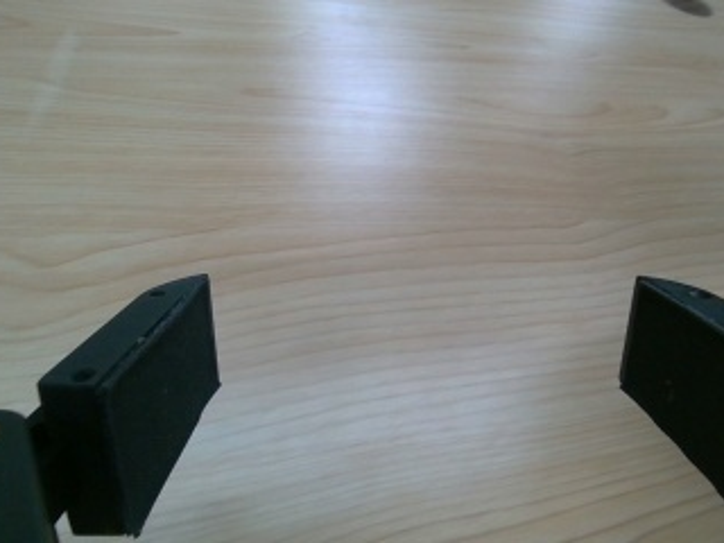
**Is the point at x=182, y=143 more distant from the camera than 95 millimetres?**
Yep

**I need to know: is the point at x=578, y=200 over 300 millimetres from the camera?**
Nope

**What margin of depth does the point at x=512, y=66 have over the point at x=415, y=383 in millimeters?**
Approx. 139 millimetres

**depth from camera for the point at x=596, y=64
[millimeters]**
Approx. 326 millimetres

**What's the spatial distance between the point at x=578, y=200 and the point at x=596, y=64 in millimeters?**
Approx. 148 millimetres

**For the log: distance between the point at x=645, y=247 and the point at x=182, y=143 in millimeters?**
Approx. 217 millimetres

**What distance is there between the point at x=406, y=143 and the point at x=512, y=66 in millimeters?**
Approx. 116 millimetres

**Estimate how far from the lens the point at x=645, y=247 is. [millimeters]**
Approx. 224 millimetres

